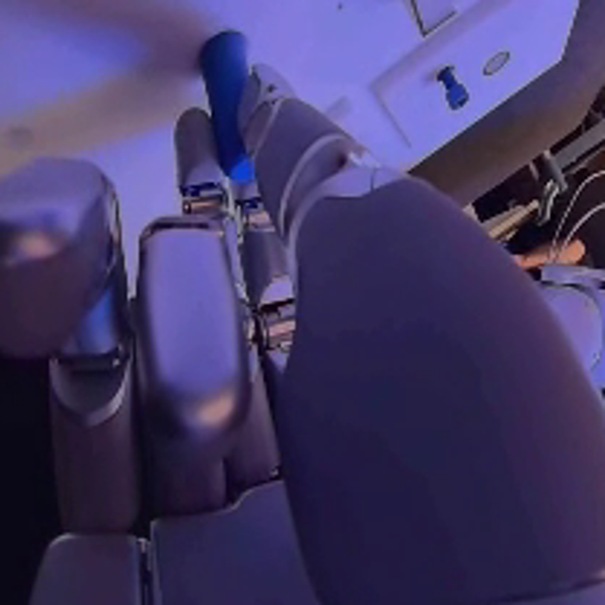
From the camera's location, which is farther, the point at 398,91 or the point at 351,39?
the point at 398,91

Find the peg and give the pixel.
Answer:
(221,102)

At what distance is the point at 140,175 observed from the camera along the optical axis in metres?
0.17

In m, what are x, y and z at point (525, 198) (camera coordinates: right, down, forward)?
(0.947, -0.341, 1.446)

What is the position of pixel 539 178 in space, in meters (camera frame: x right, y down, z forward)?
(0.934, -0.378, 1.307)

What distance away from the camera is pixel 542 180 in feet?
4.18

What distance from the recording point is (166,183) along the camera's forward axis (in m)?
0.19

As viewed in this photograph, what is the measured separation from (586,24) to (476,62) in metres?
0.16

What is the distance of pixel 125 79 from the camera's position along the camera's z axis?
0.408ft

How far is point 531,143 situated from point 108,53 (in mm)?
583

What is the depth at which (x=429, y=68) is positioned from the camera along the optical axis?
19.6 centimetres

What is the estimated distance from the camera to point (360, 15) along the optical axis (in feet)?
0.49

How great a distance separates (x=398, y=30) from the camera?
168 millimetres

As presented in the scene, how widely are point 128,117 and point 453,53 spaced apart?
17.5 cm

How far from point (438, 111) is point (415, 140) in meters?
0.03

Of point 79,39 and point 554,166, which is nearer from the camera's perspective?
point 79,39

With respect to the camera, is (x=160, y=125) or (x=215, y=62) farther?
(x=160, y=125)

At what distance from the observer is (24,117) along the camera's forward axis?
111 millimetres
